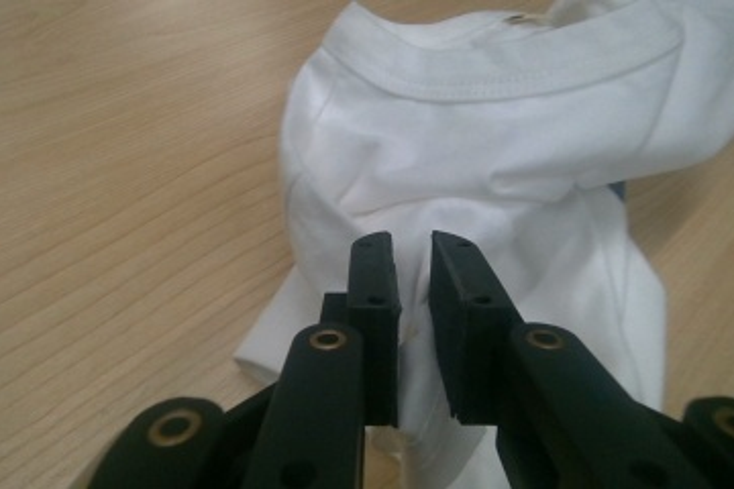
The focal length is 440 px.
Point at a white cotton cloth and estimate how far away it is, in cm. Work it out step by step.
Pixel: (467, 121)
Opposite edges: (283, 184), (643, 257)
Size in pixels = sqrt((643 - 283)**2 + (257 - 184)**2) = 367 px
Real size ~ 14.7 cm
Distance from the camera = focal length * real size / size in pixels = 440 * 14.7 / 367 = 17.6 cm
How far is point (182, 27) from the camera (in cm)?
24.3
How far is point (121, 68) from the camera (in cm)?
22.0
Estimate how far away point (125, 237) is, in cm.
16.8
